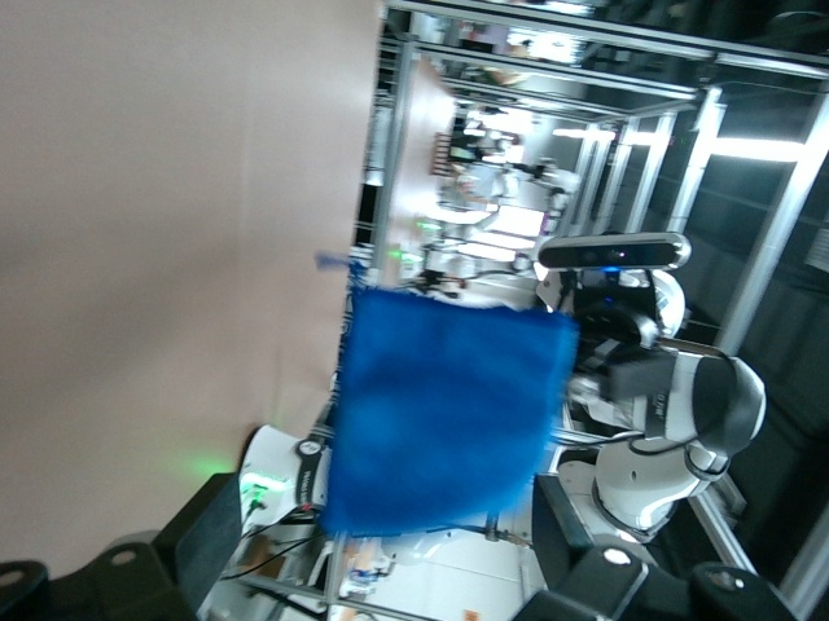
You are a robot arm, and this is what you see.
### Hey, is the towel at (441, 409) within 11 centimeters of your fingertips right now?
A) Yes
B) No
A)

